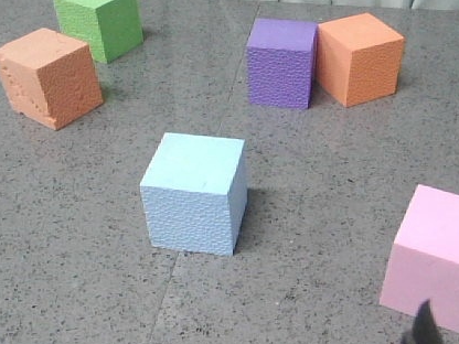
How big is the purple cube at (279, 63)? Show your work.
True span ≈ 8.0 cm
Edges: (276, 105), (283, 20)
Span in the image = √((283 - 276)² + (105 - 20)²) = 85 px
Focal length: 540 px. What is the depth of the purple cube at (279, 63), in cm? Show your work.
Distance = focal length · true span / span in the image = 540 · 8.0 / 85 = 50.8 cm
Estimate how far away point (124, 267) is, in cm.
38.3
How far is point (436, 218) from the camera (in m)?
0.333
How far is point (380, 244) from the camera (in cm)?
40.1
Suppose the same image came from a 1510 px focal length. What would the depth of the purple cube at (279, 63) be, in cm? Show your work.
Distance = focal length · true span / span in the image = 1510 · 8.0 / 85 = 142.1 cm
